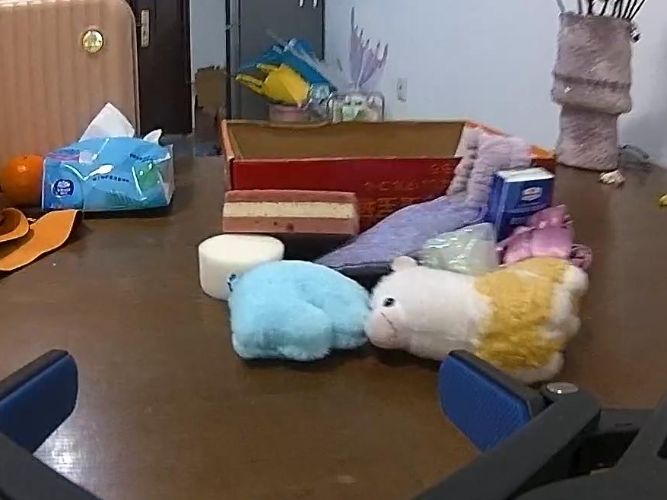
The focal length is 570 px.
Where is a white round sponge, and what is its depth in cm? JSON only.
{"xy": [227, 254], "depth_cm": 39.1}
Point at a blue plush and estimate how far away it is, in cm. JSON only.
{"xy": [290, 310], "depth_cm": 31.4}
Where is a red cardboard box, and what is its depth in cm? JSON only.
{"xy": [396, 162], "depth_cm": 49.8}
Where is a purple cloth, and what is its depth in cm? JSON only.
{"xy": [404, 231], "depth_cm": 40.2}
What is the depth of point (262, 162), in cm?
49.0
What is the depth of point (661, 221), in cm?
53.9
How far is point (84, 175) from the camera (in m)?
0.555
